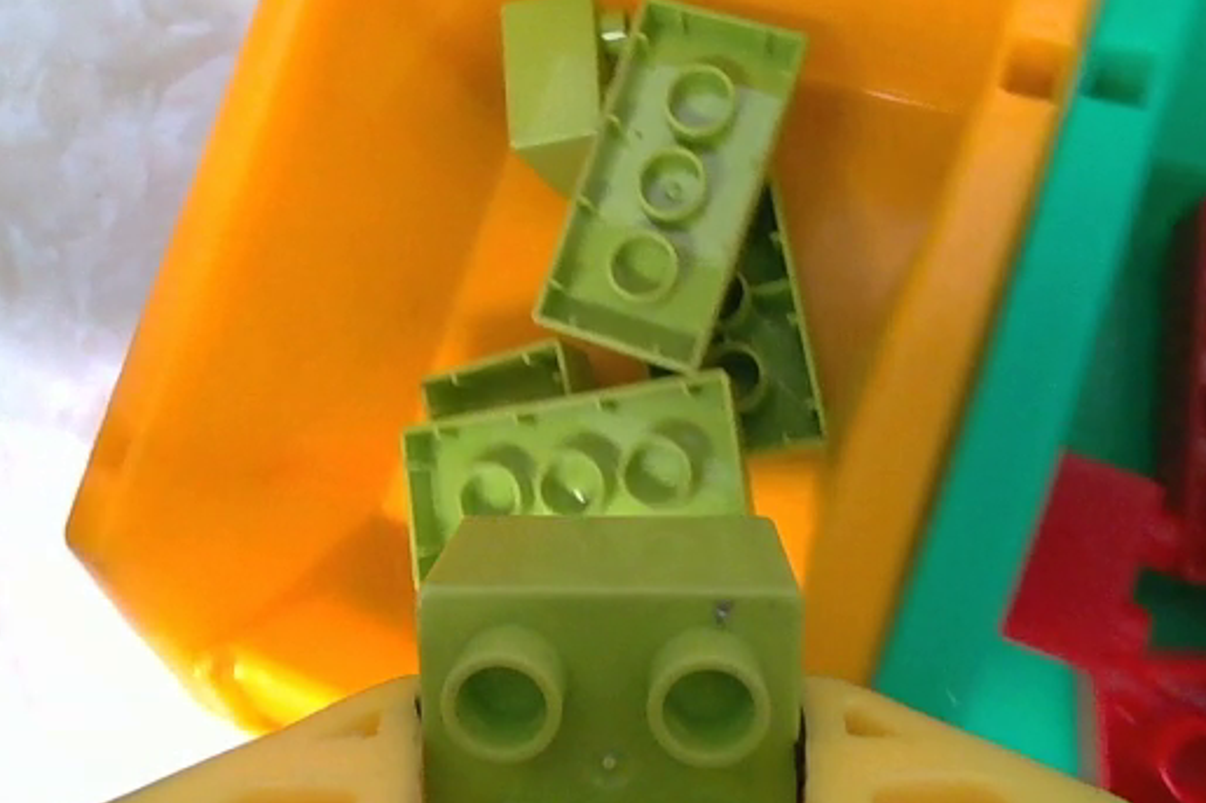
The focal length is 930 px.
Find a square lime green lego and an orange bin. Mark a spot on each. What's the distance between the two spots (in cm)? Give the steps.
Square lime green lego: pixel (647, 445), depth ≈ 16.4 cm
Orange bin: pixel (366, 235), depth ≈ 17.6 cm
Difference across the image ≈ 6.6 cm
Depth difference = 17.6 − 16.4 = 1.2 cm
Total distance = √(difference across the image² + depth difference²) = √(6.6² + 1.2²) = 6.7 cm
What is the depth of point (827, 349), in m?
0.188
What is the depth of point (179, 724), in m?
0.227
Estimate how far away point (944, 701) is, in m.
0.106
